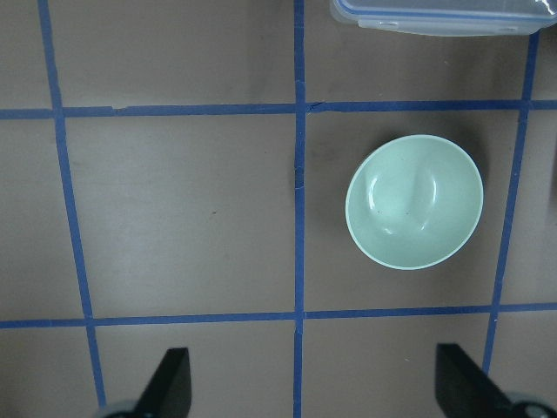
So how far away from us is the spot at pixel (x=164, y=389) in this picture?
(A) 11.7cm (B) 44.5cm (C) 86.8cm (D) 22.8cm
(A) 11.7cm

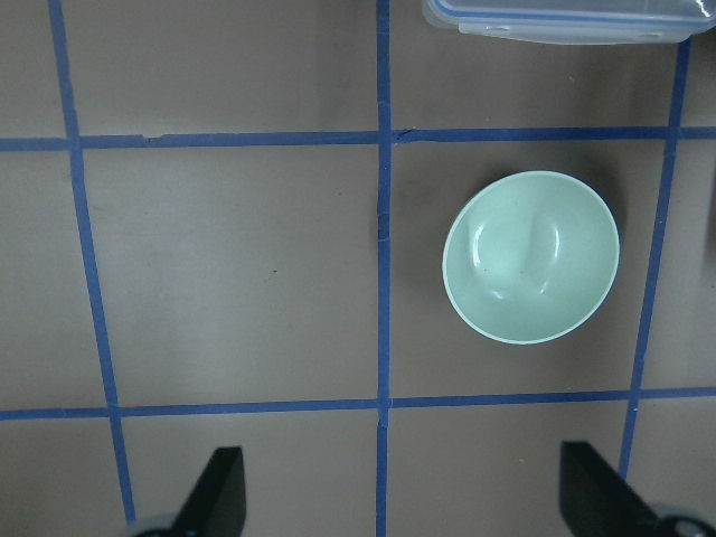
So how far away from us is the spot at pixel (x=380, y=478) in this picture?
(A) 50.7cm (B) 392.3cm (C) 100.3cm (D) 198.4cm
(A) 50.7cm

